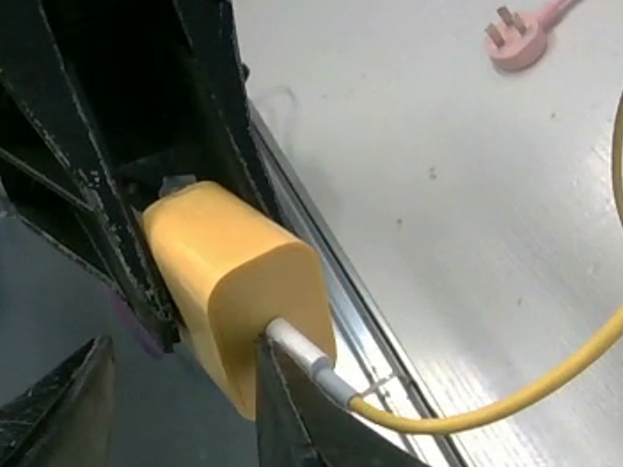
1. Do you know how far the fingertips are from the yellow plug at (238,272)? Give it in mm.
22
